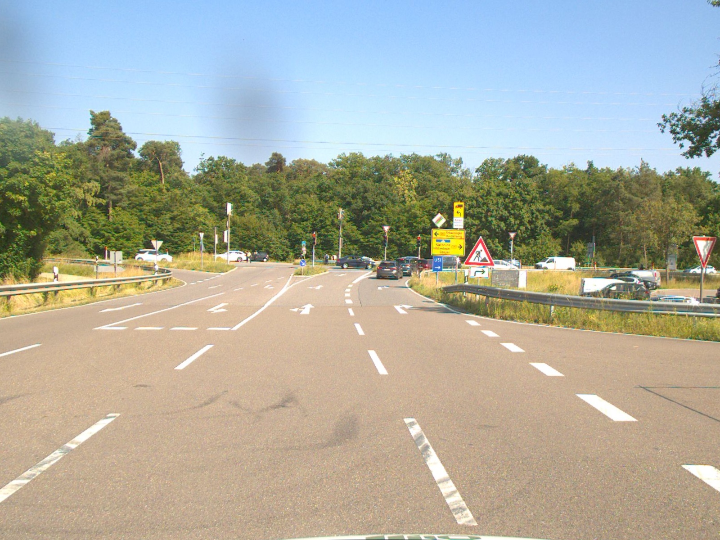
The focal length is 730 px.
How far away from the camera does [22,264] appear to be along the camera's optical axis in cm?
4434

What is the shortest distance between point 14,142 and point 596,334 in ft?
117

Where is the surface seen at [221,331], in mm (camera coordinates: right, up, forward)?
(-3082, -1315, 16297)

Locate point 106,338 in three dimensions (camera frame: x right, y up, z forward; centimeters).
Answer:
(-506, -131, 1471)

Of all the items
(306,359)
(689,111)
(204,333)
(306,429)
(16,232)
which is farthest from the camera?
(16,232)

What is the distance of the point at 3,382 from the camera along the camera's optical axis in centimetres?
930

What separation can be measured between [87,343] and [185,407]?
7.10m

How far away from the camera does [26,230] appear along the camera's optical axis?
146 ft

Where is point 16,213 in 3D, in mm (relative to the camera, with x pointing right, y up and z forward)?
(-18921, 2978, 40719)

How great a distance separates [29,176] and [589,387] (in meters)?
39.7

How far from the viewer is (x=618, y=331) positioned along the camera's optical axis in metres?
17.0

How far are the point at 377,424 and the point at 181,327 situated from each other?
11.4 meters

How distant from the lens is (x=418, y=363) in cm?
1128

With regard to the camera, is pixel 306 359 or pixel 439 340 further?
pixel 439 340

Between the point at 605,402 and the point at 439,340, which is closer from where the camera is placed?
the point at 605,402

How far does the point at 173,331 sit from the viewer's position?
16.3m

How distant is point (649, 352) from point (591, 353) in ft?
3.77

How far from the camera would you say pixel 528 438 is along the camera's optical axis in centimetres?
655

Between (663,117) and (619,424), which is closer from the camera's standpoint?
(619,424)

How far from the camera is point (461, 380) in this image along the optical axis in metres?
9.81

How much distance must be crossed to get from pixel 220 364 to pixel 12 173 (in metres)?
35.9

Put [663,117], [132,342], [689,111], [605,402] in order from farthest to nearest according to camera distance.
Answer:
[663,117]
[689,111]
[132,342]
[605,402]

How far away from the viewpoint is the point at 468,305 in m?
24.8
